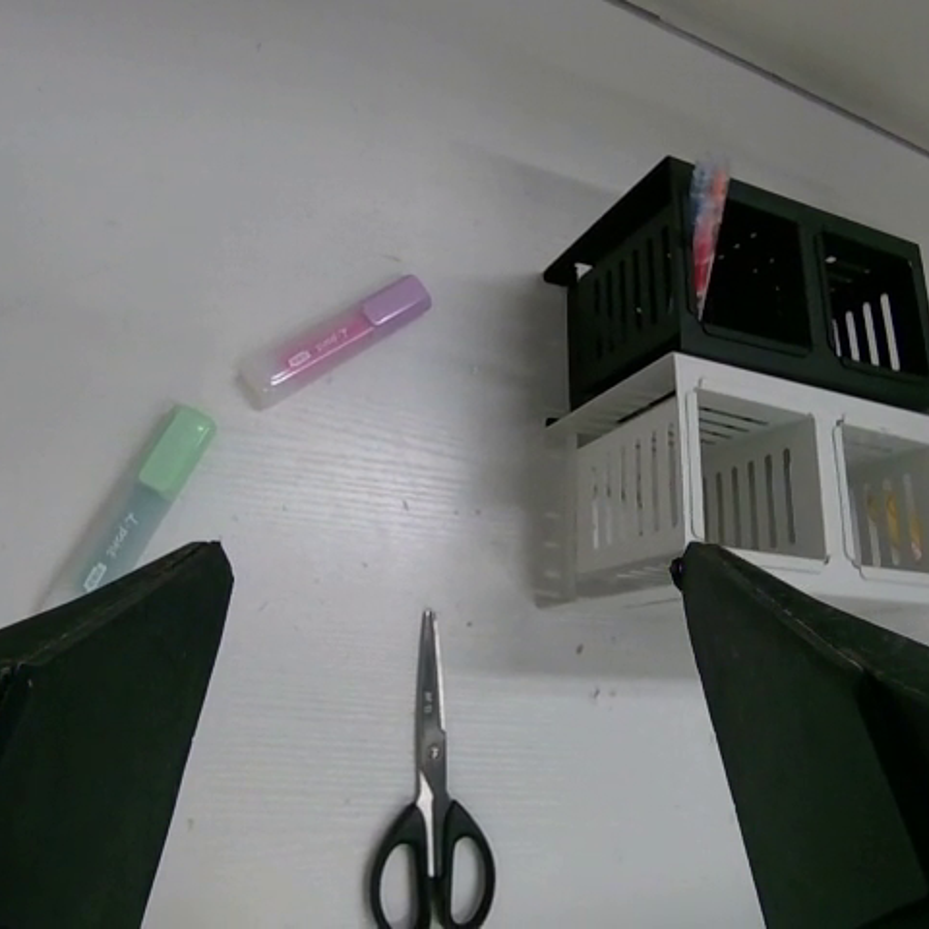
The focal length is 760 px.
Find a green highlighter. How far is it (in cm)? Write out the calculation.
Location: (115, 542)
Edges: (109, 501), (153, 529)
Size in pixels = sqrt((153 - 109)^2 + (529 - 501)^2) = 52 px
True size: about 2.4 cm
Depth = focal length * true size / size in pixels = 760 * 2.4 / 52 = 35.1 cm
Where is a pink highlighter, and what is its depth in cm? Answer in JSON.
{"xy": [281, 368], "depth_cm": 38.8}
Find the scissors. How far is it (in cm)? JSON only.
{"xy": [432, 823], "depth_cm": 37.3}
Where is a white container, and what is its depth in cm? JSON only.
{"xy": [823, 484], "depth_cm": 36.6}
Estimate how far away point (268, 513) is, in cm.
38.0
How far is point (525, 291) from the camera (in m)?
0.480
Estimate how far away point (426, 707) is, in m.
0.389
